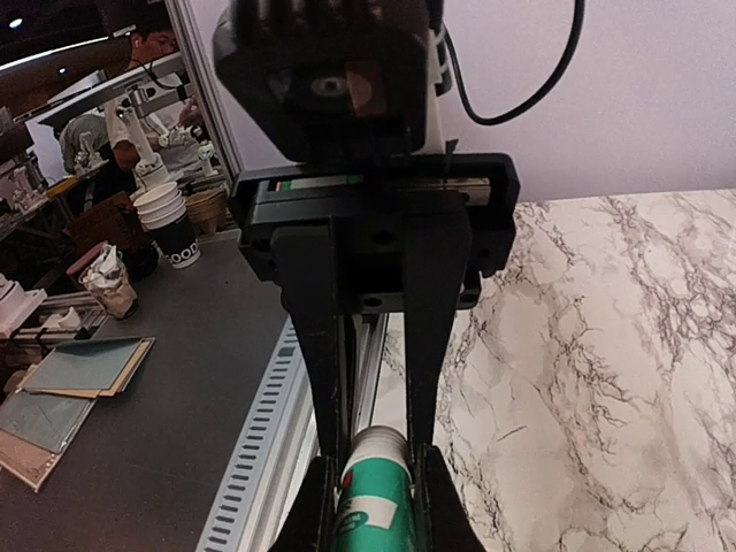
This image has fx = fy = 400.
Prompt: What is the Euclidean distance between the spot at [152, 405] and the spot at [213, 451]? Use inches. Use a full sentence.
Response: The distance from the spot at [152, 405] to the spot at [213, 451] is 4.8 in.

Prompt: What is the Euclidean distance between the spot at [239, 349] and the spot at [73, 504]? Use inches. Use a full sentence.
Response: The distance from the spot at [239, 349] to the spot at [73, 504] is 10.9 in.

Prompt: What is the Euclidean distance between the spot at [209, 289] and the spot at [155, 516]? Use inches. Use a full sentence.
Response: The distance from the spot at [209, 289] to the spot at [155, 516] is 14.7 in.

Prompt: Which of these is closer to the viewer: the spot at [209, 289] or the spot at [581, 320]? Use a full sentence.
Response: When the spot at [209, 289] and the spot at [581, 320] are compared by distance to the camera, the closer is the spot at [581, 320].

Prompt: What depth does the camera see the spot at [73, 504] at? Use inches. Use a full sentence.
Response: The camera is separated from the spot at [73, 504] by 11.7 in.

